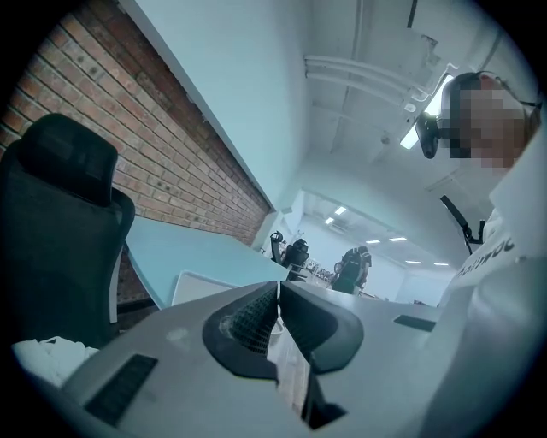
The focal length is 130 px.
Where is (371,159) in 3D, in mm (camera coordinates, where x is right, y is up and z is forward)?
(1972, 1216, 2178)

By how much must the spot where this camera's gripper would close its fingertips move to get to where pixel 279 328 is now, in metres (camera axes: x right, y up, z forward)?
(0.002, -0.276, 0.210)

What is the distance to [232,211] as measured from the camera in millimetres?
1402

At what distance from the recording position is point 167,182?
616 mm

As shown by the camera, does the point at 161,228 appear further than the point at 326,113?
No

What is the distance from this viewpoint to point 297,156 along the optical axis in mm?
2170

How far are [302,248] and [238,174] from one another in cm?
212.2

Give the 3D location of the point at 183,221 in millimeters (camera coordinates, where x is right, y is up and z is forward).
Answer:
(-681, -20, 839)

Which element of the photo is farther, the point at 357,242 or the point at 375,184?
the point at 357,242

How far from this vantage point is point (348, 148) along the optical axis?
2313 mm

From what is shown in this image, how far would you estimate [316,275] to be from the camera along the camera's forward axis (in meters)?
5.140

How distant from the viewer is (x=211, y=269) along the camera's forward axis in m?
0.532

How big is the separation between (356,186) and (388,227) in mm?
1067

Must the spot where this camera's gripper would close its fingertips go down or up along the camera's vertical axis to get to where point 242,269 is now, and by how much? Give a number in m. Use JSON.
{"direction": "down", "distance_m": 0.252}

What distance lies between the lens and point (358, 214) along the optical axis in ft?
7.705

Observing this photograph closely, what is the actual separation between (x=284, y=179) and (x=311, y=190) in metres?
0.715

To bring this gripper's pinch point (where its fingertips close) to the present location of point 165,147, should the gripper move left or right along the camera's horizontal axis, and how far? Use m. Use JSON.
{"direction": "left", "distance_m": 0.595}

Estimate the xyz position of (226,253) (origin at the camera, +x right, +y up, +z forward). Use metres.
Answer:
(-0.344, -0.245, 0.850)

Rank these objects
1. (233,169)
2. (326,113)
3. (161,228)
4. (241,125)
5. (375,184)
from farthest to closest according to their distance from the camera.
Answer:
(375,184) → (326,113) → (233,169) → (241,125) → (161,228)

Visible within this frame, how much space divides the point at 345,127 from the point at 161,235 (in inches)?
112.28

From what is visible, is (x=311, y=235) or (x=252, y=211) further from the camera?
(x=311, y=235)

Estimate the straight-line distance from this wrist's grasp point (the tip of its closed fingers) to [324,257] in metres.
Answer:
5.694

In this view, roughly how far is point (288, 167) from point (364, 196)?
1.609 m

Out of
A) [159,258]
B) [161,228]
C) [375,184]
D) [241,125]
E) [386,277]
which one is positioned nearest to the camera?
[159,258]

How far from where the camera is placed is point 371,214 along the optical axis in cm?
216.4

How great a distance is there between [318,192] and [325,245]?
3.558m

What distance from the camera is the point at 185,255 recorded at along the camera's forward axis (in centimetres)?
50.9
